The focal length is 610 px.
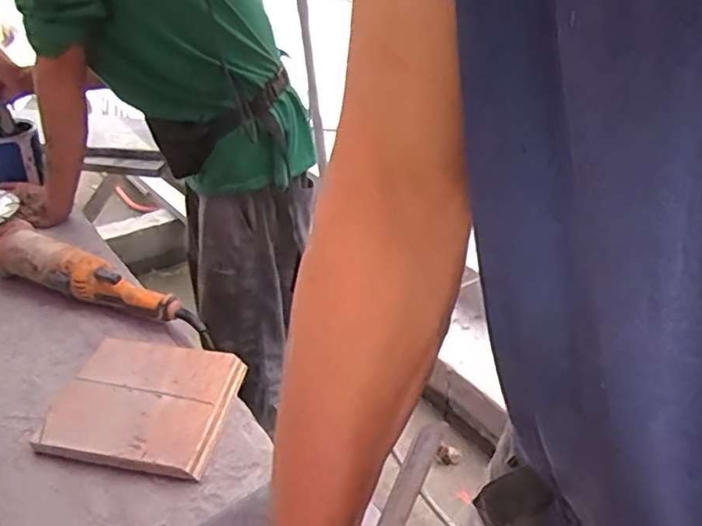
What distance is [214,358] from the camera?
2.391 feet

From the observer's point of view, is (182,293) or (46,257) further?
(182,293)

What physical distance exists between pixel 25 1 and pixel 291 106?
0.428 meters

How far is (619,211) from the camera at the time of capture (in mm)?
182

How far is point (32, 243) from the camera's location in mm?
855

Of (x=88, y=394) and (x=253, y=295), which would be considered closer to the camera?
(x=88, y=394)

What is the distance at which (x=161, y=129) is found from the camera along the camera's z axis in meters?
1.019

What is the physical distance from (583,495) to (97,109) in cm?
118.6

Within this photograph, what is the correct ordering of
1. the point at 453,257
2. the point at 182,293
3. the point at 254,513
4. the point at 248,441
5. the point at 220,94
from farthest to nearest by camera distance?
1. the point at 182,293
2. the point at 220,94
3. the point at 248,441
4. the point at 254,513
5. the point at 453,257

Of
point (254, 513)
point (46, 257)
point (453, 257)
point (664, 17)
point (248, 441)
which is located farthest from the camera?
point (46, 257)

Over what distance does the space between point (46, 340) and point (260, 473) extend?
1.192ft

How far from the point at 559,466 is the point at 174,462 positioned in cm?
39.6

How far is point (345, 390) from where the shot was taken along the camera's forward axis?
11.33 inches

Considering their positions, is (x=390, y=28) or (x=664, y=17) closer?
(x=664, y=17)

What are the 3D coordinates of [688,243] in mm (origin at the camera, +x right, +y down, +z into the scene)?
(94, -6, 176)

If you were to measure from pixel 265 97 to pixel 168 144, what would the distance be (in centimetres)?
19.0

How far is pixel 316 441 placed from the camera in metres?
0.290

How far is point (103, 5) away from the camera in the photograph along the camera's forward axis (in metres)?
0.847

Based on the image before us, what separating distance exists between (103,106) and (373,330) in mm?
1145

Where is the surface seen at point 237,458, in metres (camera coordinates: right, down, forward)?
(-0.118, 0.202, 0.629)

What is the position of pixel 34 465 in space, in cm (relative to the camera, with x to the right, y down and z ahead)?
(-31.8, 20.3, 60.3)

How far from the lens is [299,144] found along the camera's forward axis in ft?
3.547

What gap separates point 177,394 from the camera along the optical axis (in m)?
0.679
